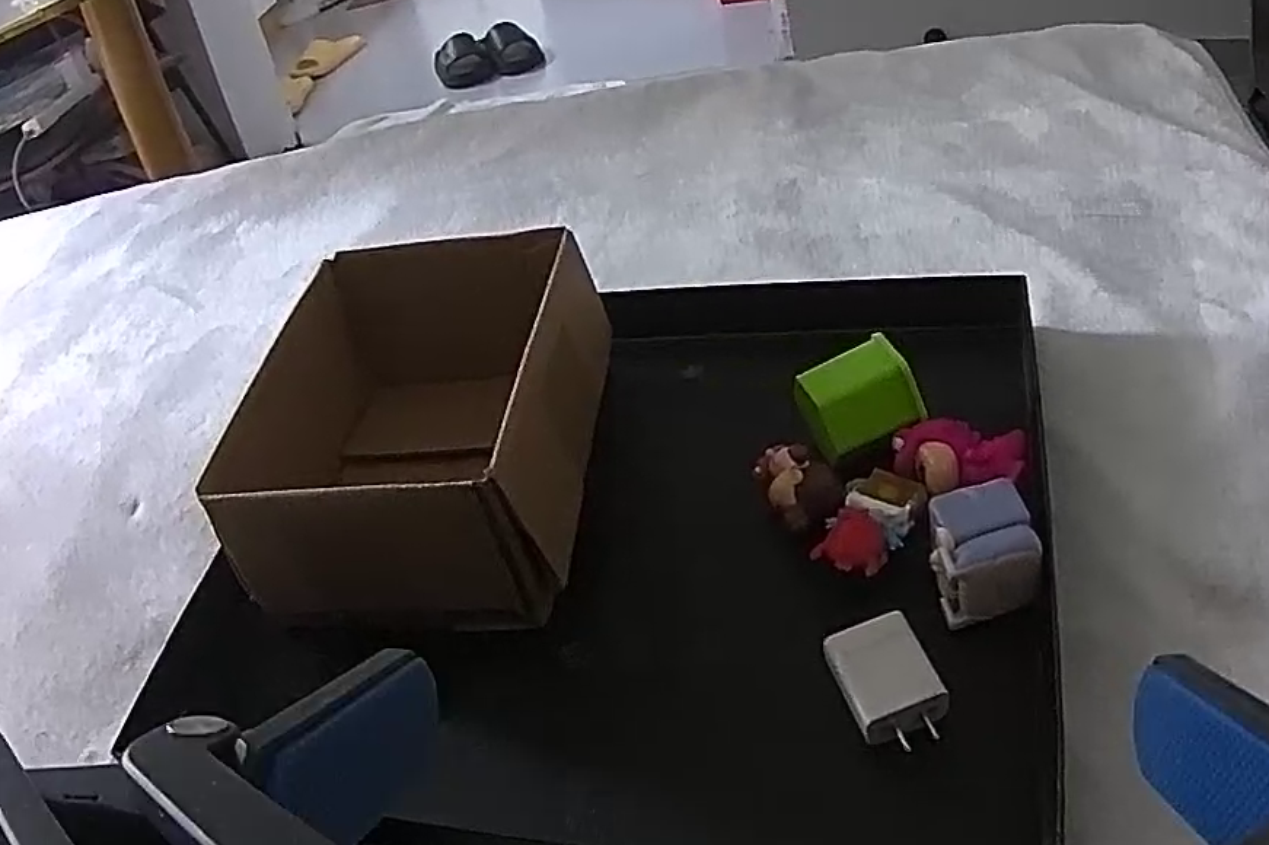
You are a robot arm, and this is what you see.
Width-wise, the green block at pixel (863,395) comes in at 2.3 inches.
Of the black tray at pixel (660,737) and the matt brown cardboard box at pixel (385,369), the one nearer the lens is the black tray.
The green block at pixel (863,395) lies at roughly 21.0 inches from the camera.
